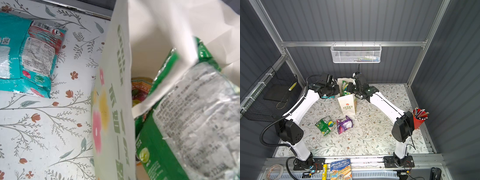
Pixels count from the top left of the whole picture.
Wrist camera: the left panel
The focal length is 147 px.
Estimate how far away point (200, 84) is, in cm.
9.0
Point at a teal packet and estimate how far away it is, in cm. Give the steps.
Location: (13, 52)
Edges: (3, 90), (20, 17)
Apparent size = √((20 − 3)² + (90 − 17)²) = 75 px
Physical size ≈ 13.2 cm
Depth = focal length × physical size ÷ apparent size = 147 × 13.2 ÷ 75 = 25.9 cm
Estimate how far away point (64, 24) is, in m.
0.33
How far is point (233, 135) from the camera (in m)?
0.08
